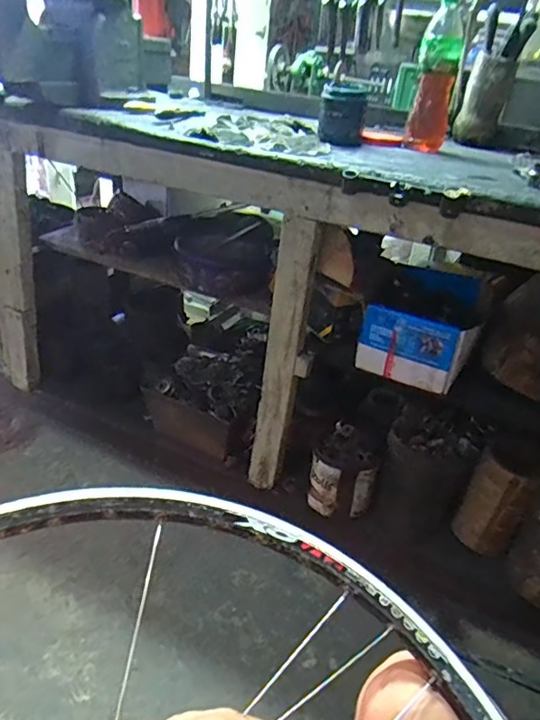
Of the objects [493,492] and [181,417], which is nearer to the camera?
[493,492]

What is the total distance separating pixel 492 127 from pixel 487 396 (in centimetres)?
65.4

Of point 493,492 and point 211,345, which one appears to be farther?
point 211,345

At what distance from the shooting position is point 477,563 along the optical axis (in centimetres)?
114.3

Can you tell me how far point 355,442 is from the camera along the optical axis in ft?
3.843

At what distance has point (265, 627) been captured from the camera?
3.543 feet

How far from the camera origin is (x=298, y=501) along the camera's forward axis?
4.174 feet

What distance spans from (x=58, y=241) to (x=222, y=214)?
18.32 inches

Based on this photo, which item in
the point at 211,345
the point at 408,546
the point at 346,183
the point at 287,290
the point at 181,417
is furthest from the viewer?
the point at 211,345

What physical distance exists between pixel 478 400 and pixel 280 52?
4.124ft

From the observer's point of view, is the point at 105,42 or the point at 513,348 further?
the point at 105,42

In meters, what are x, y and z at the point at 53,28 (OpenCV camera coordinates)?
(-0.425, -0.653, 1.051)

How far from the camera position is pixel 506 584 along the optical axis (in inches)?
43.88

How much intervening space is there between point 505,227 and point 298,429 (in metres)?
0.711

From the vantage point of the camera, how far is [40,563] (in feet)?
3.681

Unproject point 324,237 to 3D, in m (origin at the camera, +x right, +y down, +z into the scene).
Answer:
(0.103, -0.233, 1.017)

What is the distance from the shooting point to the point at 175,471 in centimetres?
140.8

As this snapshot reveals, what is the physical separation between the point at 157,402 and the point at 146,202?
0.623 meters

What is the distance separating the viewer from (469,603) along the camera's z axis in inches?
45.37

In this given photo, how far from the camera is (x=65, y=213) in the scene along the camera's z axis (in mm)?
1761

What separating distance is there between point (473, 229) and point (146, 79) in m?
0.888

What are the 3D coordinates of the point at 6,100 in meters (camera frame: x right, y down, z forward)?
(-0.559, -0.551, 1.138)

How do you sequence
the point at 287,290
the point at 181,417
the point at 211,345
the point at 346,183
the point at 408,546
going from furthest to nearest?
1. the point at 211,345
2. the point at 181,417
3. the point at 408,546
4. the point at 287,290
5. the point at 346,183
